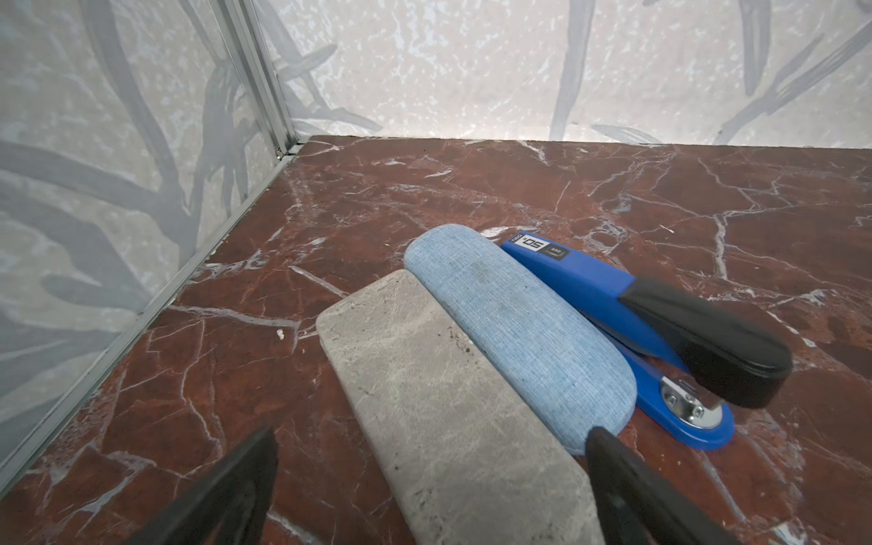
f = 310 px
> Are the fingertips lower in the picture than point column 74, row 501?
No.
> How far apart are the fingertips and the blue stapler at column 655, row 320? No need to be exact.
Roughly 5 inches.
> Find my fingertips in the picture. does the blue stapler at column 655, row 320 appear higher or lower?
Higher.
